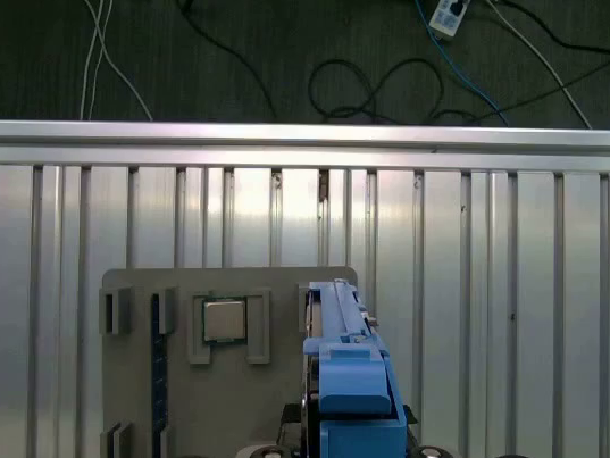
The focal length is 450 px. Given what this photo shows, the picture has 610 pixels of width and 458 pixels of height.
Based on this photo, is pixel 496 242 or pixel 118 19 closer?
pixel 496 242

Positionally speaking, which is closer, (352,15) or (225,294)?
(225,294)

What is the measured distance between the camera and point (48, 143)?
391 millimetres

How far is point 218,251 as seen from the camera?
377 millimetres

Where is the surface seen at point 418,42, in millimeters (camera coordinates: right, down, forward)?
(314, -512, 1255)

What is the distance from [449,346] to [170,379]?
0.757 ft

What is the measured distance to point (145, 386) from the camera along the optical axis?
14.17 inches

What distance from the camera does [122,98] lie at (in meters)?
1.258

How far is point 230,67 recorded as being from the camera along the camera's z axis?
1257 millimetres

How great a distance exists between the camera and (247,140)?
15.16 inches

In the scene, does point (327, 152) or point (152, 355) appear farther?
point (327, 152)

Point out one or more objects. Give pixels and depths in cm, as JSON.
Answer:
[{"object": "small square processor chip", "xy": [224, 322], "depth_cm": 35.5}, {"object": "slatted table", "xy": [521, 315], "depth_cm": 37.1}, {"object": "disk", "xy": [345, 394], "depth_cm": 11.0}, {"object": "fixture plate", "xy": [239, 429], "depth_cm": 35.7}]

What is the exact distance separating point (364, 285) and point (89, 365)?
0.238m

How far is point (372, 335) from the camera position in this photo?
14.9 cm

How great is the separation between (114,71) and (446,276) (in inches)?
47.01

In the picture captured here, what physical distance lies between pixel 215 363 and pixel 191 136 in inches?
7.40

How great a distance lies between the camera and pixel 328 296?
0.205m

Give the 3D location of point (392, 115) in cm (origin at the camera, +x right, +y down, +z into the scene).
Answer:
(24.0, -31.0, 124.5)
